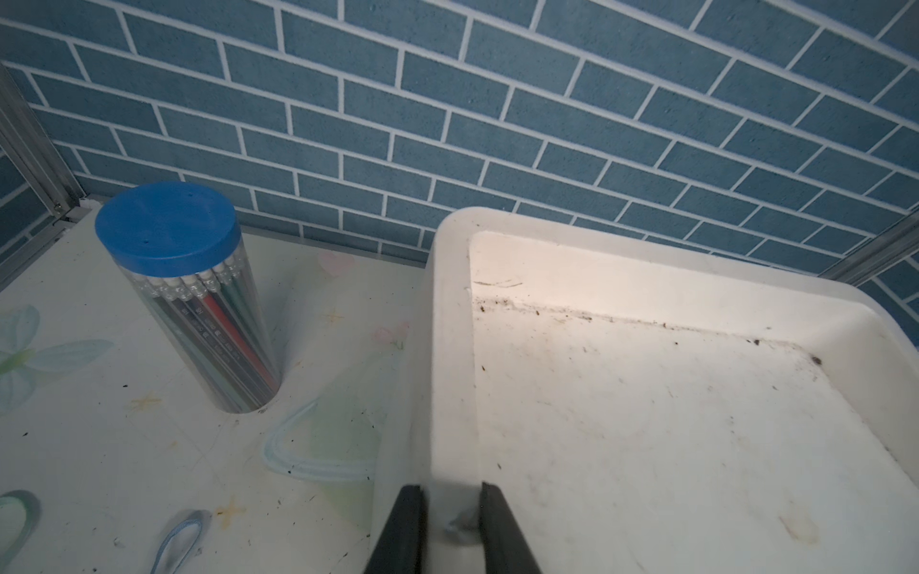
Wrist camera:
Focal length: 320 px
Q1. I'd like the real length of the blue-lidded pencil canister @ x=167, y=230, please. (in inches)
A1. I'd guess 7.9 inches.

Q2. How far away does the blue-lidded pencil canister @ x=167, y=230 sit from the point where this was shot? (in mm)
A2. About 189 millimeters.

